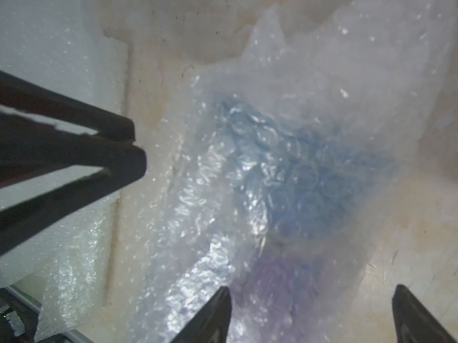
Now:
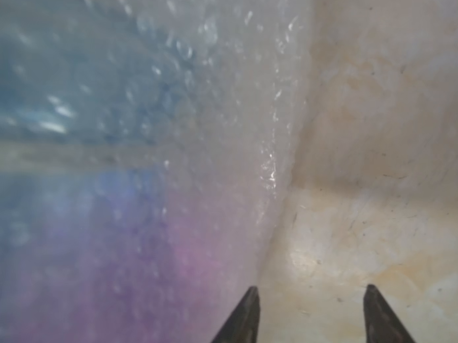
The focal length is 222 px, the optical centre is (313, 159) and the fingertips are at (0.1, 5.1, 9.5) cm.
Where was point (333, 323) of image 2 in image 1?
out of view
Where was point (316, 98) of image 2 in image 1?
[428, 144]
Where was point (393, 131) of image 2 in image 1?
out of view
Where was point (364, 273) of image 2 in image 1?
out of view
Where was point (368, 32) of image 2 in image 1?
out of view
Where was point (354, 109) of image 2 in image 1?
out of view
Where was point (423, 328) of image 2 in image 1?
out of view
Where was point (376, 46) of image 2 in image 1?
out of view
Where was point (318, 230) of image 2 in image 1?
[418, 270]
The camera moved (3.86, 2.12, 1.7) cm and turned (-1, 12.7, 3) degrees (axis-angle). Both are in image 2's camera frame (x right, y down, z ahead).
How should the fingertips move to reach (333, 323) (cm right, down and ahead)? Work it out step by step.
In image 1: out of view, so can't triangulate
Depth: about 16.4 cm
Right of the camera: about 1.5 cm
Down from the camera: about 11.3 cm
Offset = (right, down, depth) - fingertips = (1.5, 11.3, 16.4) - (0.1, 5.1, 9.5) = (1.4, 6.2, 6.9) cm
If I closed now, would that point be between the fingertips? no
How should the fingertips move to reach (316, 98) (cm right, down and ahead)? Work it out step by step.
In image 1: (428, 144)
Lens distortion: small
Without the rotation = (428, 144) rotated by (1, -12.7, -3) degrees = (370, 137)
Disparity in x = 370 - 316 = 54 px
Pixels from centre = 370 - 313 = 57 px
Depth = (focal length * move right - pixels from centre * move ahead) / disparity = (222 * 3.86 - 57 * 1.7) / 54 = (856.92 - 96.9) / 54 = 760.02 / 54 = 14.1 cm
Right of the camera: about 0.2 cm
Down from the camera: about -3.6 cm
Offset = (right, down, depth) - fingertips = (0.2, -3.6, 14.1) - (0.1, 5.1, 9.5) = (0.1, -8.7, 4.6) cm
If I closed now, would that point be between the fingertips? no
